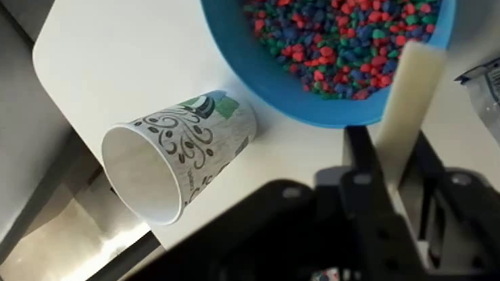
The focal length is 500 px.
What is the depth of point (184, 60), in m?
0.476
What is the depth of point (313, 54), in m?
0.338
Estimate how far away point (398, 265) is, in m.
0.089
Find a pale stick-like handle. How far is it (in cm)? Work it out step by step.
Pixel: (423, 59)
Endpoints: (382, 120), (419, 130)
Size in pixels = √((419 - 382)² + (130 - 120)²) = 38 px
Actual size ≈ 1.1 cm
Distance from the camera = focal length × actual size / size in pixels = 500 × 1.1 / 38 = 14.5 cm
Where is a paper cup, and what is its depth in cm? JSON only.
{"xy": [168, 150], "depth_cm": 36.4}
